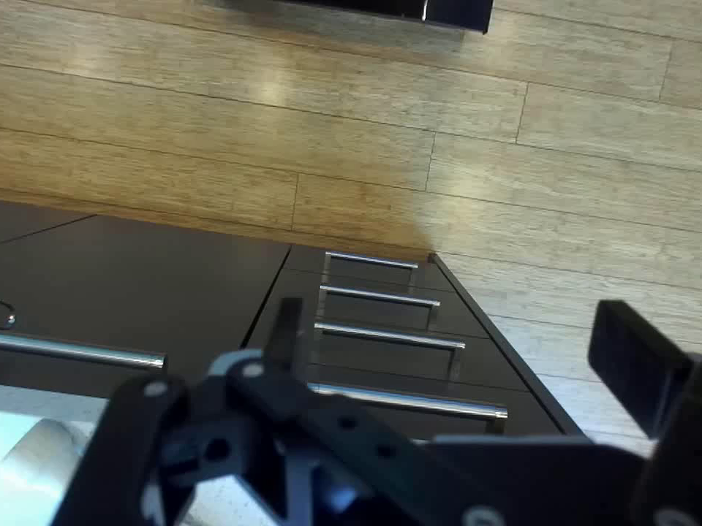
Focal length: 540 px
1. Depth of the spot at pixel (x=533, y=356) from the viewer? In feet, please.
roughly 4.4 feet
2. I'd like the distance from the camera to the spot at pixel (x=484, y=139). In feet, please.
roughly 4.0 feet
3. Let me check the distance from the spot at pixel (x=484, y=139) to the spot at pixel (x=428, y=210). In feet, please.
roughly 0.7 feet
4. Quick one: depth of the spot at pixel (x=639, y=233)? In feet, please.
roughly 4.2 feet
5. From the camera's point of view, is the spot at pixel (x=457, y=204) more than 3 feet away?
yes
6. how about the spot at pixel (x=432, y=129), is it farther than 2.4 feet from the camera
yes
